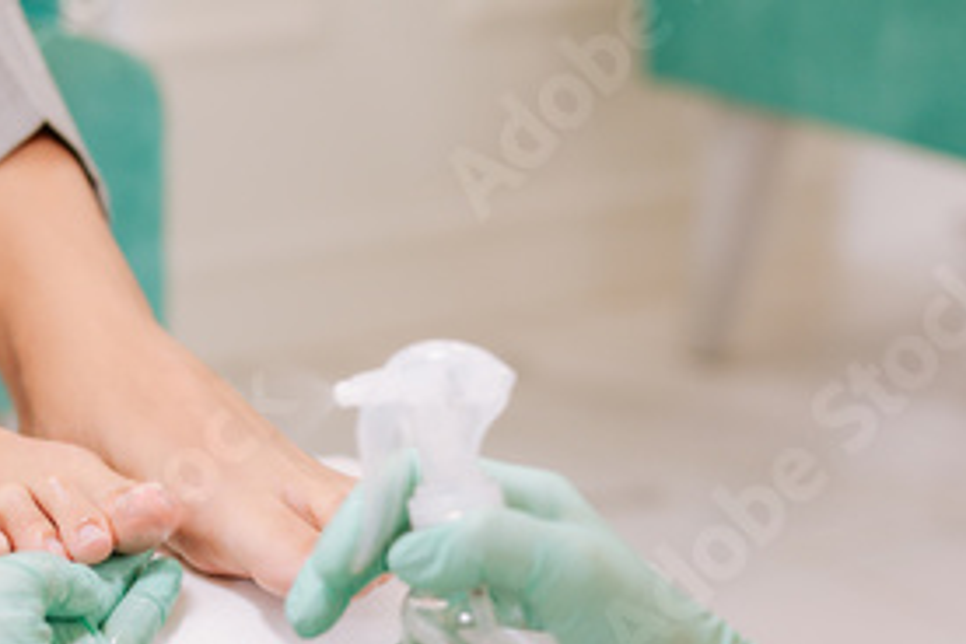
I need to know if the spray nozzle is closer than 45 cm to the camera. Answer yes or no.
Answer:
No
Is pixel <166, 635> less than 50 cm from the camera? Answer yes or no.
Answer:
No
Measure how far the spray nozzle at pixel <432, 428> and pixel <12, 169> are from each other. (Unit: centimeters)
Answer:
35.6
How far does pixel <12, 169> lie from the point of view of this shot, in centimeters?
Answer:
117.9
